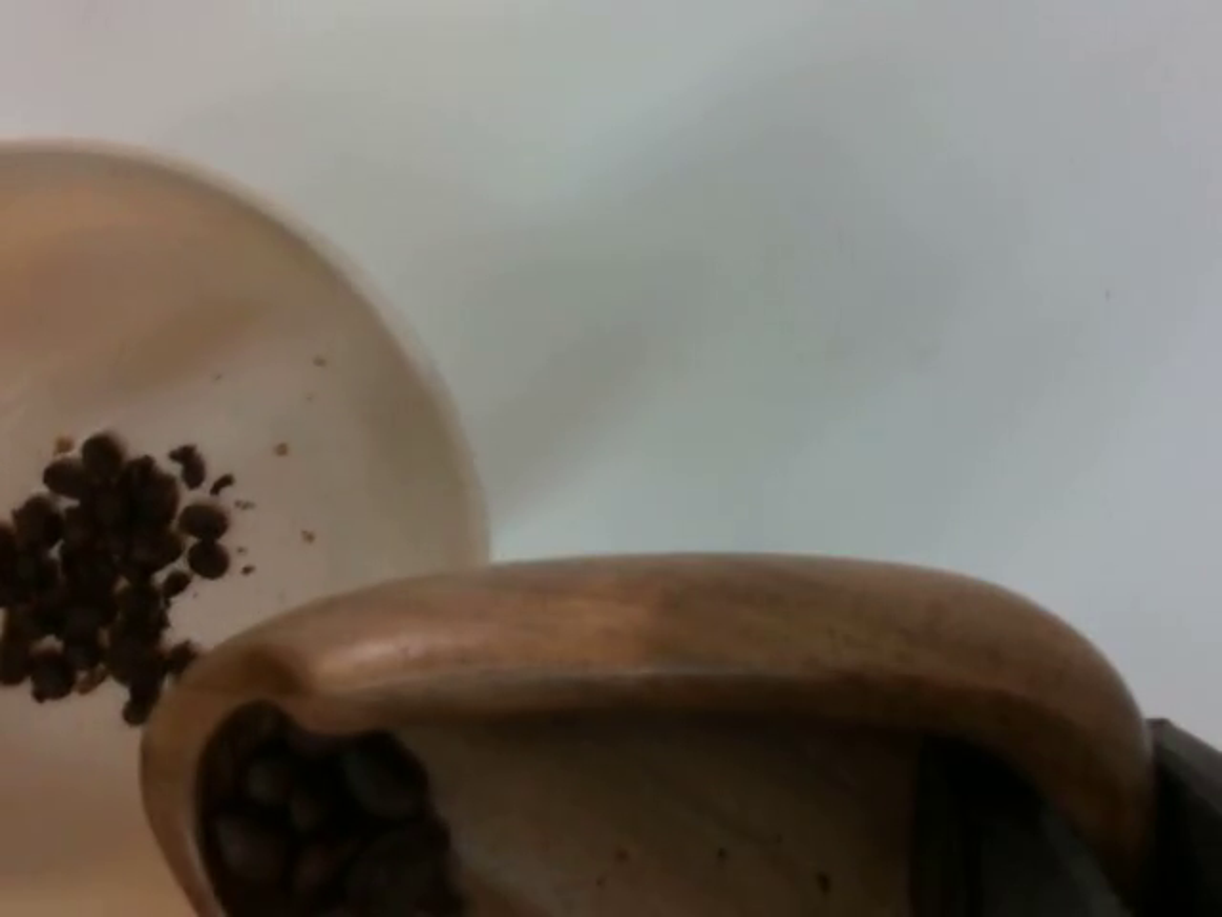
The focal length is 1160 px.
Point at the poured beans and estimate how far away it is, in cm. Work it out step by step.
Location: (105, 564)
Endpoints: (77, 692), (136, 454)
Span in the image = √((136 - 77)² + (692 - 454)²) = 245 px
Actual span ≈ 6.0 cm
Distance = focal length · actual span / span in the image = 1160 · 6.0 / 245 = 28.4 cm
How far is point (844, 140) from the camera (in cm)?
36.2
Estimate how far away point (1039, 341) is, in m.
0.37
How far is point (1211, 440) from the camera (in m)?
0.37
